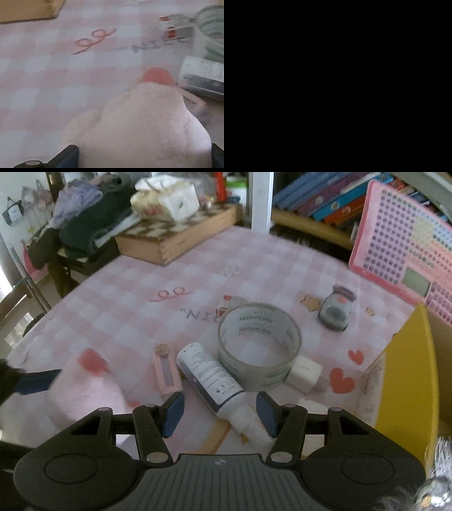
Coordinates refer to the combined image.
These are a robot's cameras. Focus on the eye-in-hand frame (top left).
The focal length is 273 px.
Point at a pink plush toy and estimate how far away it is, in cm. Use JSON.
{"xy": [143, 153], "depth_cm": 11.8}
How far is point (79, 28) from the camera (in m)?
0.342
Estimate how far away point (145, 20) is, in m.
0.349
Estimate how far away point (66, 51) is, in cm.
30.8
